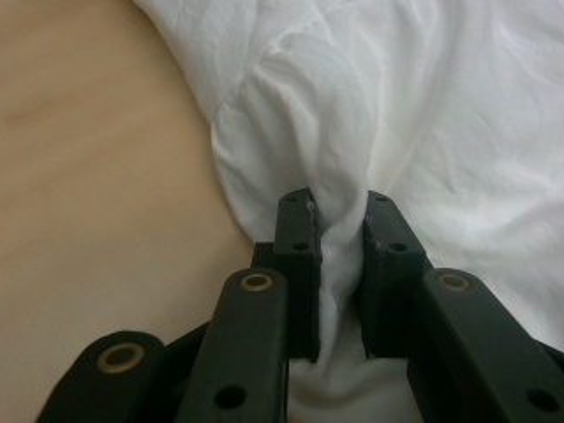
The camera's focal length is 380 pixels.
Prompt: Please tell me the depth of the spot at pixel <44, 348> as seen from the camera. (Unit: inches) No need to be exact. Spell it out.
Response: Four inches.

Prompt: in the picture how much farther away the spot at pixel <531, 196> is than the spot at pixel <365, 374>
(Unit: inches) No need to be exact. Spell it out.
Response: One inch.

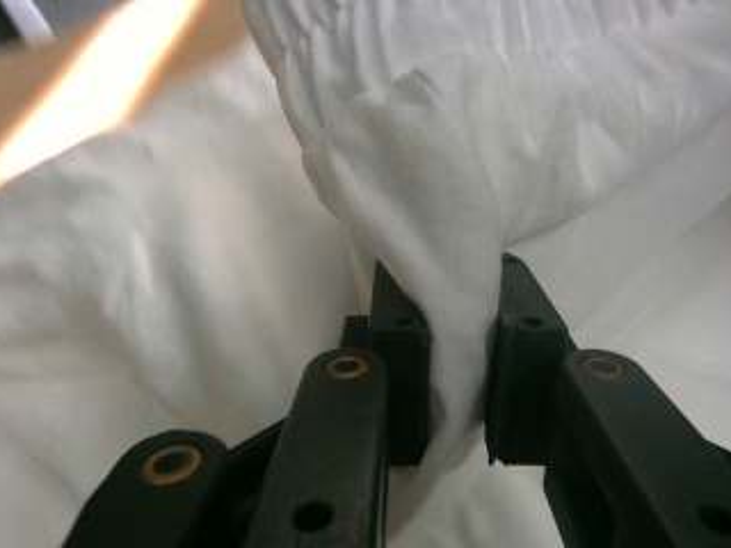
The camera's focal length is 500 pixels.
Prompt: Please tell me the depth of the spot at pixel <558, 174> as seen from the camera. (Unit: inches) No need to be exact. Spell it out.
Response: Four inches.

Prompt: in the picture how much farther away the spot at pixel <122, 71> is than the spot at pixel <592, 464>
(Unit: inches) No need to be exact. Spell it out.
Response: Eight inches.

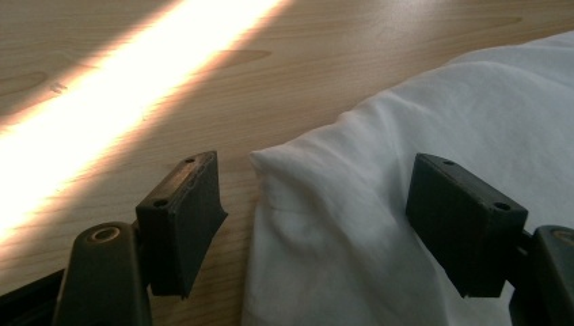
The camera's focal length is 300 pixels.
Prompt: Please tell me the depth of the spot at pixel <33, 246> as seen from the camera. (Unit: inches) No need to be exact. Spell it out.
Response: Four inches.

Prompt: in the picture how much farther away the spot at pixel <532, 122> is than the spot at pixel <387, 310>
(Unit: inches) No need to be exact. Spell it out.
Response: Two inches.

